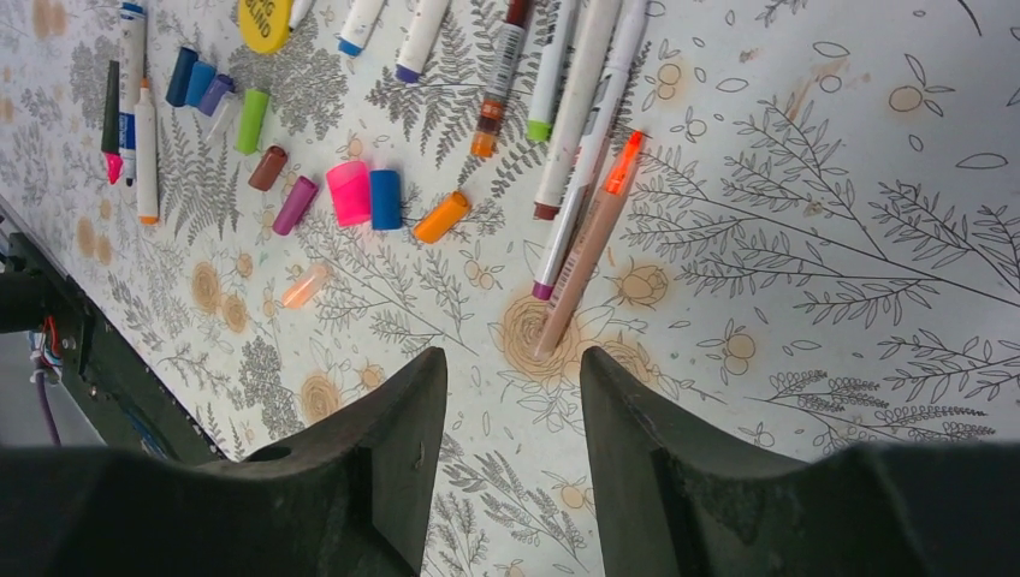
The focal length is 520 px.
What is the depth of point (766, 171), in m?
0.188
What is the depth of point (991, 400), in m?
0.162
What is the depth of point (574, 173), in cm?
21.7
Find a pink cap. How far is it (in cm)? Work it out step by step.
Position in the image: (349, 177)
Edge pixels: (344, 164), (359, 222)
Span in pixels = sqrt((359 - 344)**2 + (222 - 164)**2) = 60 px
Physical span ~ 3.3 cm
Distance from the camera = focal length * physical span / span in pixels = 520 * 3.3 / 60 = 28.6 cm
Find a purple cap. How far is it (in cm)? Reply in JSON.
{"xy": [302, 192], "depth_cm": 30.8}
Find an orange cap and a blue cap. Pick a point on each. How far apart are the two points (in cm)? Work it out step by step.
Orange cap: at (444, 216), depth ~ 25.6 cm
Blue cap: at (384, 179), depth ~ 27.1 cm
Difference in the image plane ~ 4.0 cm
Depth difference = 27.1 - 25.6 = 1.5 cm
Total distance = sqrt(difference in the image plane**2 + depth difference**2) = sqrt(4.0**2 + 1.5**2) = 4.3 cm
